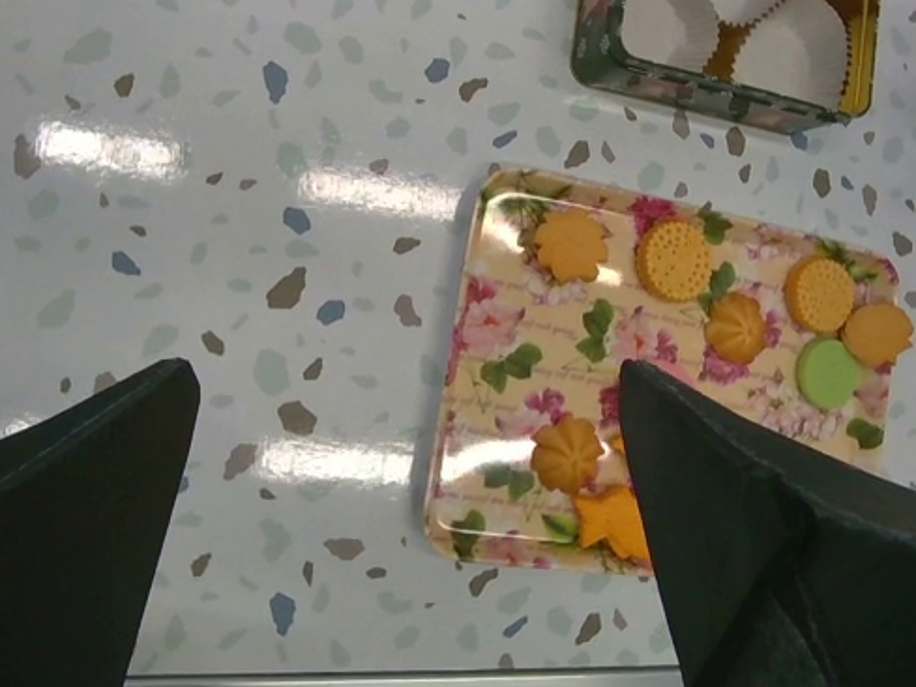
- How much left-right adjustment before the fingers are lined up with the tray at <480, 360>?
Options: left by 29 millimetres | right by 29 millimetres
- right by 29 millimetres
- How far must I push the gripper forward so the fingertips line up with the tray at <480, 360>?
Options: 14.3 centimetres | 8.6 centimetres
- 14.3 centimetres
